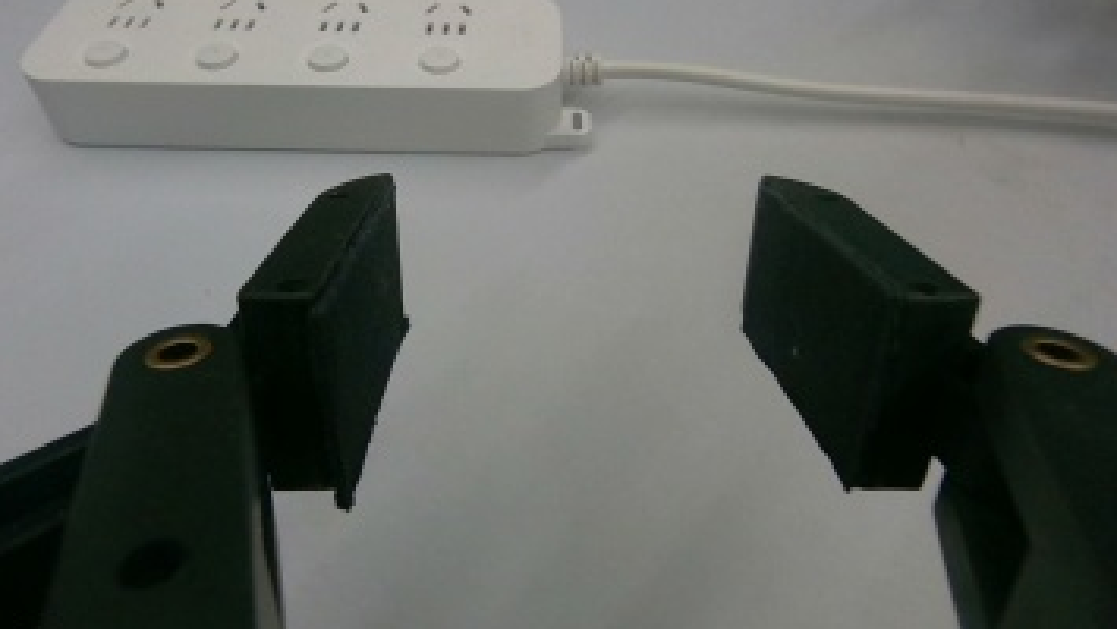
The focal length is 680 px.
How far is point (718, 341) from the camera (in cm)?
21.1
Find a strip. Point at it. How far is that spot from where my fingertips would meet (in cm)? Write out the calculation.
Where the fingertips would meet: at (590, 297), depth ≈ 11.2 cm
Strip: at (300, 61), depth ≈ 25.3 cm
Forward = object depth - fingertip depth = 25.3 - 11.2 = 14.1 cm
Right of the fingertips ≈ -9.5 cm
Down from the fingertips ≈ -8.0 cm
Straight-line distance = √(forward² + right² + down²) = √(14.1² + (-9.5)² + (-8.0)²) = 18.8 cm
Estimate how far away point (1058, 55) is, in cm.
31.5
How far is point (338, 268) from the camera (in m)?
0.081
